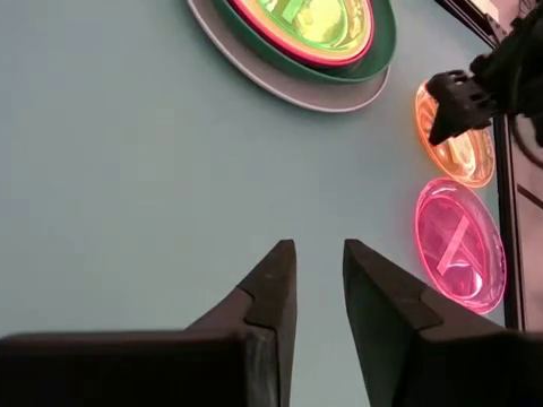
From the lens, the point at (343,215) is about 34.5 centimetres away.
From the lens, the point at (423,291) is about 7.3 centimetres away.
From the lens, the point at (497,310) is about 42.6 centimetres away.
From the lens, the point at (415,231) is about 38.6 centimetres away.
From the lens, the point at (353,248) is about 10.0 centimetres away.
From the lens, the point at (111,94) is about 26.9 centimetres away.
